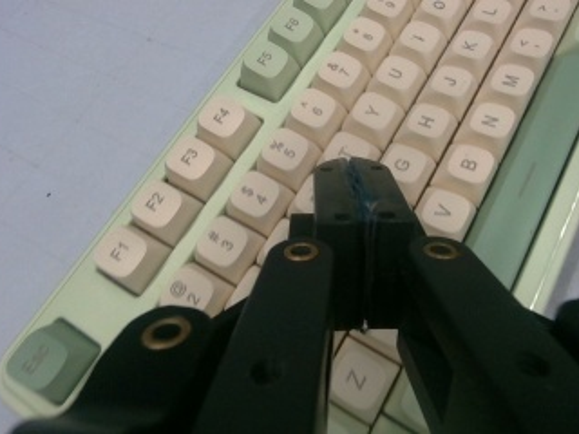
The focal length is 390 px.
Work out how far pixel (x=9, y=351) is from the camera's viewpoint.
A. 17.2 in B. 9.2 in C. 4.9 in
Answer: C.
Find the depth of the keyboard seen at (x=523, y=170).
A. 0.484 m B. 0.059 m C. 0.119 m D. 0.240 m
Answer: C.
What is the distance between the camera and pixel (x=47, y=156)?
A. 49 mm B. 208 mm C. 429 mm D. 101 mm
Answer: B.
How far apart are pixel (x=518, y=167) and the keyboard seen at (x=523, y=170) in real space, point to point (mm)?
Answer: 2 mm
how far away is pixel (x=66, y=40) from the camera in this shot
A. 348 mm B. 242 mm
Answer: B.
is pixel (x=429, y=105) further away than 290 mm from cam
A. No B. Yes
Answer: A.
